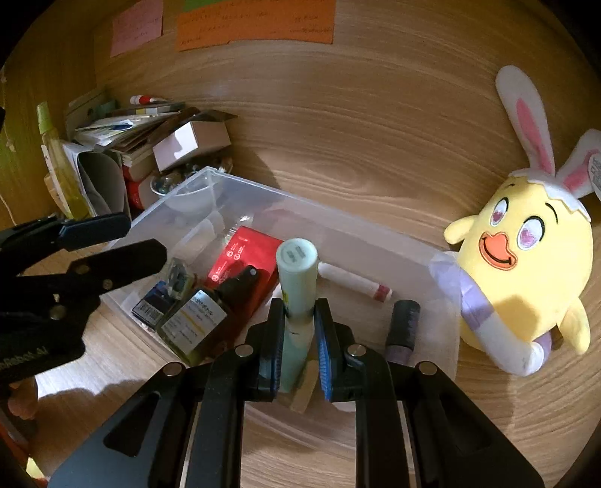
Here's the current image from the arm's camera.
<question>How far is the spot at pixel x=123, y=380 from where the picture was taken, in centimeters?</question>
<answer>13.9</answer>
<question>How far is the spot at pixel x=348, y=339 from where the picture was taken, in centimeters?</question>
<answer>8.8</answer>
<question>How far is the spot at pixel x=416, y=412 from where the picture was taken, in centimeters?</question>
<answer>5.2</answer>
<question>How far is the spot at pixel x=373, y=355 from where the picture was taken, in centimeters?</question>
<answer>7.3</answer>
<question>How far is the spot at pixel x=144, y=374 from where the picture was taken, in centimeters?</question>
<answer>14.8</answer>
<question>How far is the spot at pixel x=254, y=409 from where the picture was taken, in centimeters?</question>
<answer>14.4</answer>
